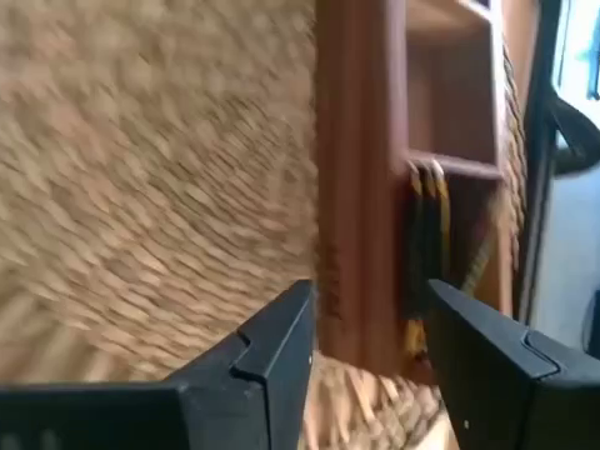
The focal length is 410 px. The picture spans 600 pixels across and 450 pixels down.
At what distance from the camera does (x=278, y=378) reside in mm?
65

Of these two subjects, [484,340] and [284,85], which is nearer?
[484,340]

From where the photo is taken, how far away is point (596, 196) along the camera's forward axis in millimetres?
2270

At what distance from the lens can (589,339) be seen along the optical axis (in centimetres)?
212.9

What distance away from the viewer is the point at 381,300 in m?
0.156

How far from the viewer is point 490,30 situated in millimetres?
190

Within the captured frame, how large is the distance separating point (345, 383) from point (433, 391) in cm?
6.2

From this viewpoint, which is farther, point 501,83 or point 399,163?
point 501,83

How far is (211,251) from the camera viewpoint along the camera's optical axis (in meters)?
0.160

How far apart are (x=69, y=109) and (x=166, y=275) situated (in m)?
0.063

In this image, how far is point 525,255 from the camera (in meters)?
0.264

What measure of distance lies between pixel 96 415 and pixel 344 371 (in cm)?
16.8

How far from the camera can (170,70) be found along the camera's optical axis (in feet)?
0.509

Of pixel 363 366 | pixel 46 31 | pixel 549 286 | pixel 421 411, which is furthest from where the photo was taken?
pixel 549 286

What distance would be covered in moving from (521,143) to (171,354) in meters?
0.267

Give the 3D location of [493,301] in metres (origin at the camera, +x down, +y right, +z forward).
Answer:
(0.035, 0.088, 0.176)

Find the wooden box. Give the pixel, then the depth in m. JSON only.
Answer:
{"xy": [410, 163], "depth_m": 0.152}

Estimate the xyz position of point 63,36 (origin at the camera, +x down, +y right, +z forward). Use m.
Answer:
(-0.061, -0.076, 0.138)
